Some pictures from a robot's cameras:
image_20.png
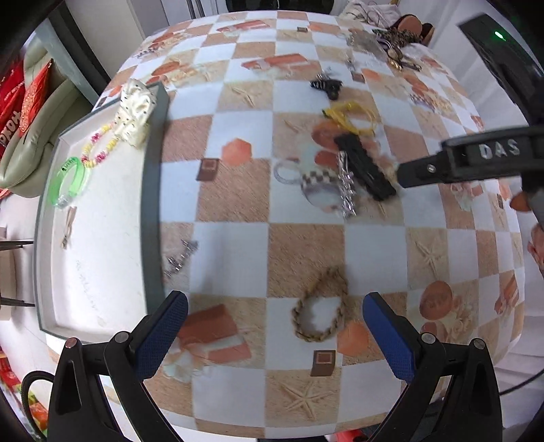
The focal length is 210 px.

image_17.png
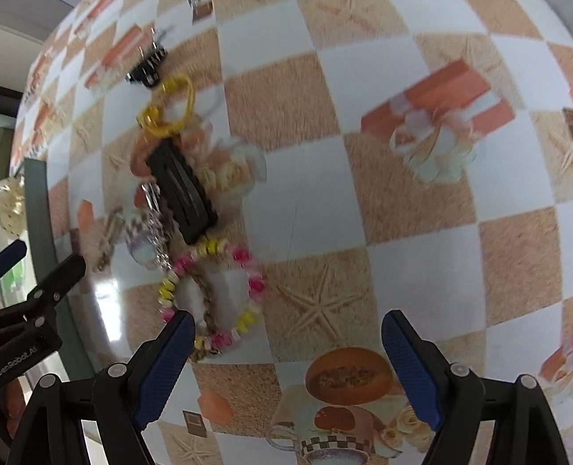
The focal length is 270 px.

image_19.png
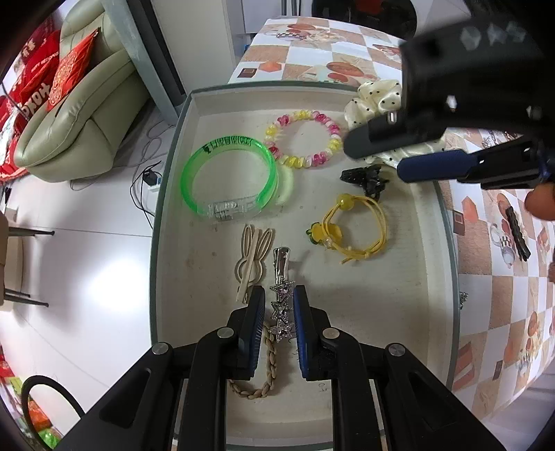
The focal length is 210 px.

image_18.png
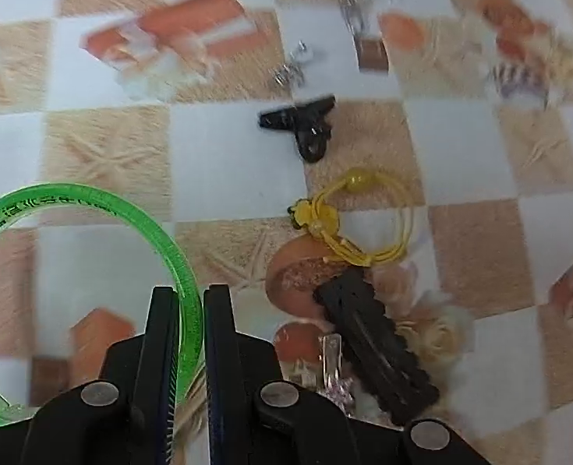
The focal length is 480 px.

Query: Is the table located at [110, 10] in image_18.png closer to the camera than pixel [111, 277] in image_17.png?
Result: No.
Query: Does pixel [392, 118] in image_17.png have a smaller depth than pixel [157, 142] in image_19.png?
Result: Yes.
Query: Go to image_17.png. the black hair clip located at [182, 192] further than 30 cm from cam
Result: No.
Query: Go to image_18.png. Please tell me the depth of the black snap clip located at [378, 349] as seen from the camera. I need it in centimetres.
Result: ~22.2 cm.
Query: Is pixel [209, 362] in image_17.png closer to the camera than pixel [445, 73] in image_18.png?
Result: Yes.
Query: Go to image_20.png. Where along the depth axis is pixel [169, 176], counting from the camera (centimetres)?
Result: ~18.7 cm.
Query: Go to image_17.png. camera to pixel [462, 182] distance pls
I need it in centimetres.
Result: ~12.7 cm.
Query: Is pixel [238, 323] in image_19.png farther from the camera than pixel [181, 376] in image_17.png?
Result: No.
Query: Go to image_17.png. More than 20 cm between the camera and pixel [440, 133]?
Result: No.
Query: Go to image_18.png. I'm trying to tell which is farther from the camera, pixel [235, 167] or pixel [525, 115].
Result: Pixel [525, 115].
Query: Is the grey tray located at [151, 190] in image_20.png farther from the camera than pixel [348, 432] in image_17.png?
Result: Yes.
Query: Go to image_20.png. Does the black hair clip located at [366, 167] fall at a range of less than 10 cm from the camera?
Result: No.
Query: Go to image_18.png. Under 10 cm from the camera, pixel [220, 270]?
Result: No.
